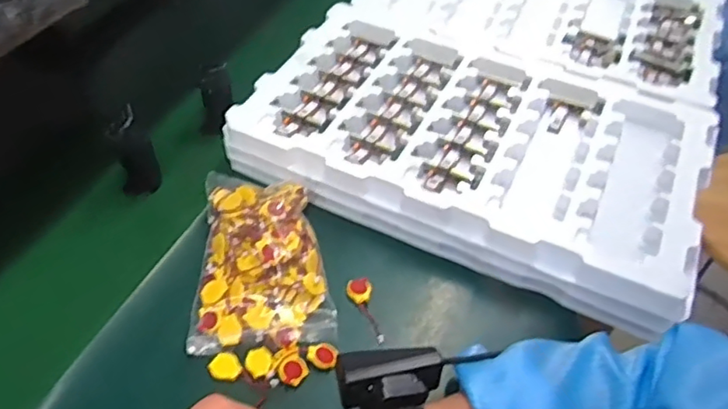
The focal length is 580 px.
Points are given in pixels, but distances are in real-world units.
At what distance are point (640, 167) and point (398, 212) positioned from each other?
239 millimetres

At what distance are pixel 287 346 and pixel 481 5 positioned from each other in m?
0.52

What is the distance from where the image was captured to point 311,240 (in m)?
0.51

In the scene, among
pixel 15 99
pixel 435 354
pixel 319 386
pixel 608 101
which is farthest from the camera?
pixel 15 99

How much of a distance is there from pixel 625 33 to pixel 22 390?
0.74 m

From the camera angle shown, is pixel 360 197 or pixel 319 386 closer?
pixel 319 386

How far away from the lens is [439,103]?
0.58 m

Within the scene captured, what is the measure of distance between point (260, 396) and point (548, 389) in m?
0.21

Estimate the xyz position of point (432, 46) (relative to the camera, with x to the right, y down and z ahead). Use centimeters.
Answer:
(7.6, -17.6, 64.1)

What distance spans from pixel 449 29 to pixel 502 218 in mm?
306

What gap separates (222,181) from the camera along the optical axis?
1.789 feet

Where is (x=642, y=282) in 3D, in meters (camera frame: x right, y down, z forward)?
(0.215, 0.060, 0.443)

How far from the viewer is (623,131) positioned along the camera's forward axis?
22.35 inches

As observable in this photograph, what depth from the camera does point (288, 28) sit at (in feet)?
2.13

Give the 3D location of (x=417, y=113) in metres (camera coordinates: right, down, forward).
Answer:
(0.053, -0.091, 0.577)

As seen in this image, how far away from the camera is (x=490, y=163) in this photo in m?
0.52

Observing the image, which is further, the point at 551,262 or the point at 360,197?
the point at 360,197

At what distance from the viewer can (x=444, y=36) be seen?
0.67 m

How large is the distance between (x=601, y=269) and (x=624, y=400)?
117 millimetres

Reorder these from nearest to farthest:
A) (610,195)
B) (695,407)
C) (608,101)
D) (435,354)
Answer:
1. (695,407)
2. (435,354)
3. (610,195)
4. (608,101)

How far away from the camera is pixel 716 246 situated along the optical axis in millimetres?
889

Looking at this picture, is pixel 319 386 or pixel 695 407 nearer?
pixel 695 407

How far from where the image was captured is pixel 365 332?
0.47 meters
